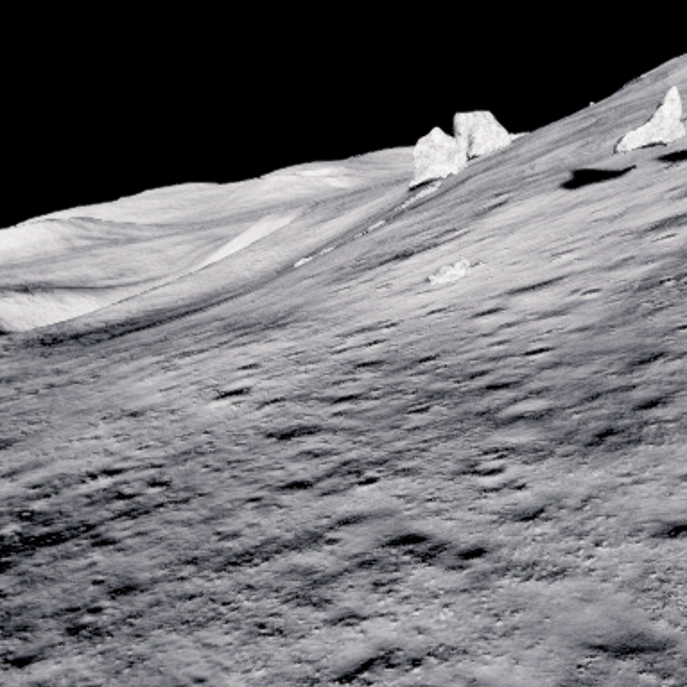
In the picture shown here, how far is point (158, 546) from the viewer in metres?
12.2

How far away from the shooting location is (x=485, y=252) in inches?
1111

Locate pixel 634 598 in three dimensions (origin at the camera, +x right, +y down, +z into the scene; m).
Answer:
(3.90, 3.43, 7.30)

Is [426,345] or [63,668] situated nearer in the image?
[63,668]

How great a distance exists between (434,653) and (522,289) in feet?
53.6

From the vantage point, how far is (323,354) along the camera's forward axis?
22704mm

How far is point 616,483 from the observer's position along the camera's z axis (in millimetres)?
9699

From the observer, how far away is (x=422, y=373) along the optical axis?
1739cm

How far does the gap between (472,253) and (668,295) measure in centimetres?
1291

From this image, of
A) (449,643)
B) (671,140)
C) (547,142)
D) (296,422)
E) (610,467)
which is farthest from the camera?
(547,142)

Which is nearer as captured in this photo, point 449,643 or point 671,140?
point 449,643

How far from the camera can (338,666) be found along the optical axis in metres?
7.54

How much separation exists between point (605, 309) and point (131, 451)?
15.5 metres

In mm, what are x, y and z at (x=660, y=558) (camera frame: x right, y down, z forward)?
(4532, 3087, 7811)

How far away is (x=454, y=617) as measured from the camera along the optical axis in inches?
308

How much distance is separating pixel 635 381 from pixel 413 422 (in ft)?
17.1

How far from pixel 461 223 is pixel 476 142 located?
49.0m

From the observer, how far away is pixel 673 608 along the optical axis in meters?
6.95

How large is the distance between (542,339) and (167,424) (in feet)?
42.6

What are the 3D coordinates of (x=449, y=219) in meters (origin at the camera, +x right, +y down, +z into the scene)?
(6.88, -7.77, 38.22)

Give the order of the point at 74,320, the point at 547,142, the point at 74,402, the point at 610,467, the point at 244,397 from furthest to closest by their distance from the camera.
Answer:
the point at 74,320, the point at 547,142, the point at 74,402, the point at 244,397, the point at 610,467

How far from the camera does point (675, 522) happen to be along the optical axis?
27.5 feet
